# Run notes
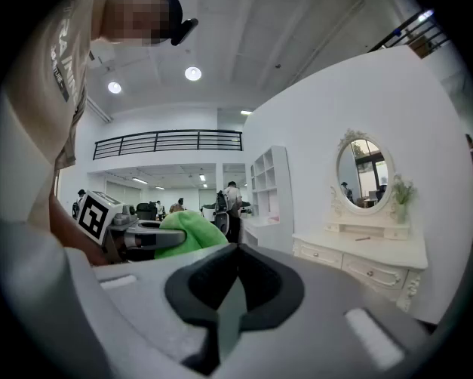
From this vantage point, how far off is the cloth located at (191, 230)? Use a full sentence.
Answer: The depth of the cloth located at (191, 230) is 0.21 m.
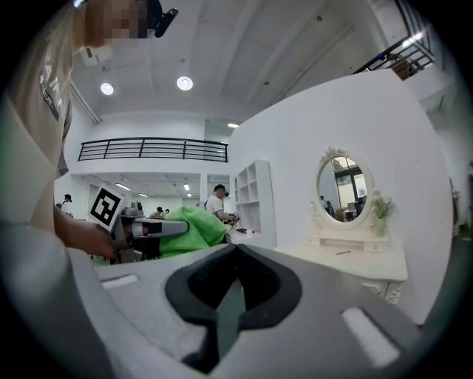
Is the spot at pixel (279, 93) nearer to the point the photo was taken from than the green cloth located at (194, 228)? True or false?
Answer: False
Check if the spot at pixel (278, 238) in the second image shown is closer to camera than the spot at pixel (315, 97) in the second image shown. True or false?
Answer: False
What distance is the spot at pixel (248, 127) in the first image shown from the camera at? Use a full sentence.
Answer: The spot at pixel (248, 127) in the first image shown appears at a camera distance of 3.27 m.
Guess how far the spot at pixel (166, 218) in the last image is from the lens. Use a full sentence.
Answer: The estimated depth of the spot at pixel (166, 218) in the last image from the camera is 0.21 m.
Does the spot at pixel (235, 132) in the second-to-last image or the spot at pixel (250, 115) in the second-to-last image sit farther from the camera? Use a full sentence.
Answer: When the spot at pixel (235, 132) in the second-to-last image and the spot at pixel (250, 115) in the second-to-last image are compared by camera distance, the farther is the spot at pixel (235, 132) in the second-to-last image.
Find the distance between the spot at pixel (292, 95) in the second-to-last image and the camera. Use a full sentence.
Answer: From where the picture was taken, the spot at pixel (292, 95) in the second-to-last image is about 1.38 m away.
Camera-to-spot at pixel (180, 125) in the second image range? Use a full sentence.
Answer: In camera coordinates, the spot at pixel (180, 125) in the second image has a depth of 3.72 m.
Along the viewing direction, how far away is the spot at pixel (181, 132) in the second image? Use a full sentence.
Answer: The spot at pixel (181, 132) in the second image appears at a camera distance of 3.70 m.
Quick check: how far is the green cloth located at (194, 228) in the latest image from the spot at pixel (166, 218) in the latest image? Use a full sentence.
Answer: The real-world distance between the green cloth located at (194, 228) in the latest image and the spot at pixel (166, 218) in the latest image is approximately 0.06 m.
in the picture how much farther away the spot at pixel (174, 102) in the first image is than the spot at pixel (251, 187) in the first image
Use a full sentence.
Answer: Relative to the camera, the spot at pixel (174, 102) in the first image is deeper than the spot at pixel (251, 187) in the first image by 0.81 m.
